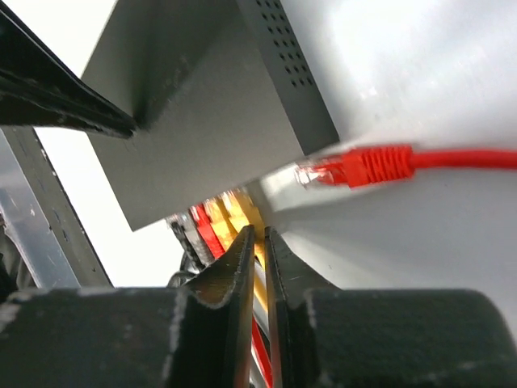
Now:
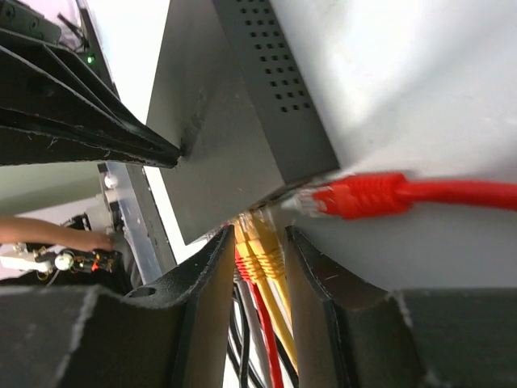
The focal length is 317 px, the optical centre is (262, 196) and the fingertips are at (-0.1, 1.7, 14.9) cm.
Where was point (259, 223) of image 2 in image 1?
[243, 201]
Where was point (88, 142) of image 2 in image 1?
[40, 102]
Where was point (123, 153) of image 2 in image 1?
[80, 119]
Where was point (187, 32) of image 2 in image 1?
out of view
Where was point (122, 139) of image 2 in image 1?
[79, 101]
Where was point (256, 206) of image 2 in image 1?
[249, 182]
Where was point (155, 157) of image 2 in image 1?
[113, 125]
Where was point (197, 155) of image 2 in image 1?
[165, 127]
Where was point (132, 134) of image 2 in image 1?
[91, 96]
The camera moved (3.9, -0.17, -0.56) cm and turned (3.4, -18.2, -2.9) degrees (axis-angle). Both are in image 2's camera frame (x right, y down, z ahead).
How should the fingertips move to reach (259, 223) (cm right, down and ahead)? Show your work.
In image 1: (243, 201)
Lens distortion: small
Corrected for the turn = (243, 201) rotated by (-3.4, 18.2, 2.9) degrees = (345, 222)
Shift in x = 345 − 259 = 86 px
Pixels from centre = 345 − 262 = 83 px
Depth = (focal length × move right − pixels from centre × move ahead) ÷ shift = (317 × 3.9 − 83 × (-0.56)) ÷ 86 = (1236.3 − (-46.48)) ÷ 86 = 1282.78 ÷ 86 = 14.9 cm
Right of the camera = (x − centre x) × depth ÷ focal length = (259 − 262) × 14.9 ÷ 317 = -0.1 cm
Down from the camera = (y − centre y) × depth ÷ focal length = (223 − 196) × 14.9 ÷ 317 = 1.3 cm
From the fingertips = (right, down, depth) − fingertips = (-0.1, 1.3, 14.9) − (-0.1, 1.7, 14.9) = (0.0, -0.4, 0.0) cm
If I closed now, would that point be between the fingertips? yes
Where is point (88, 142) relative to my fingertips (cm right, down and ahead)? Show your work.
In image 1: (40, 102)
Lens distortion: small
Corrected for the turn = (40, 102) rotated by (-3.4, 18.2, 2.9) degrees = (172, 127)
Shift in x = 172 − 88 = 84 px
Pixels from centre = 172 − 262 = -90 px
Depth = (focal length × move right − pixels from centre × move ahead) ÷ shift = (317 × 3.9 − (-90) × (-0.56)) ÷ 84 = (1236.3 − 50.4) ÷ 84 = 1185.9 ÷ 84 = 14.1 cm
Right of the camera = (x − centre x) × depth ÷ focal length = (88 − 262) × 14.1 ÷ 317 = -7.7 cm
Down from the camera = (y − centre y) × depth ÷ focal length = (142 − 196) × 14.1 ÷ 317 = -2.4 cm
From the fingertips = (right, down, depth) − fingertips = (-7.7, -2.4, 14.1) − (-0.1, 1.7, 14.9) = (-7.6, -4.1, -0.8) cm
If I closed now, would that point be between the fingertips? no
